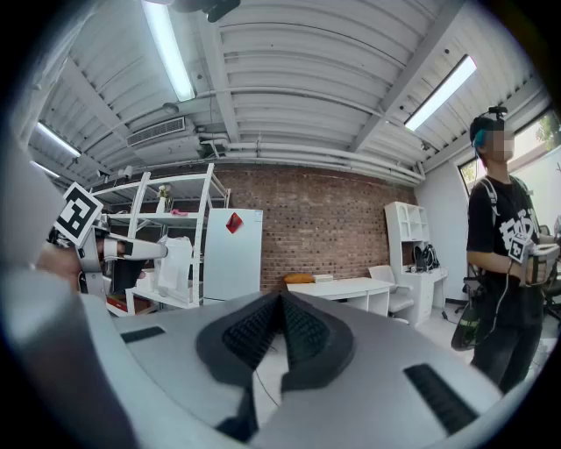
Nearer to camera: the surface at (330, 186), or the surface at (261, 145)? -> The surface at (261, 145)
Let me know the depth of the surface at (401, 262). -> 1.60 m
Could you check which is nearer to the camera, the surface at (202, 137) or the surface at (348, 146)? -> The surface at (202, 137)
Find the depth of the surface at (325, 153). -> 1.69 m
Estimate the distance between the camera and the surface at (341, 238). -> 1.89 m
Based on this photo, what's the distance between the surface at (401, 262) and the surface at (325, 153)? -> 2.02 m
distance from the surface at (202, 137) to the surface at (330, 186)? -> 2.12 m
